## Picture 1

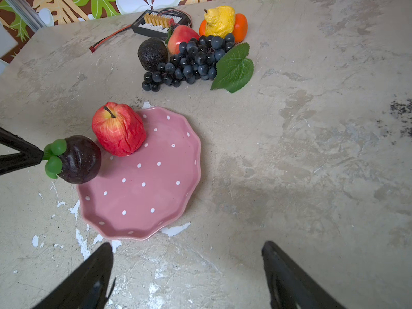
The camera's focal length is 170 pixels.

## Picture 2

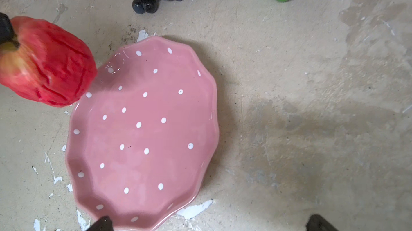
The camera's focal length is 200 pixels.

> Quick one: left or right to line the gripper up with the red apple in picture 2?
Left.
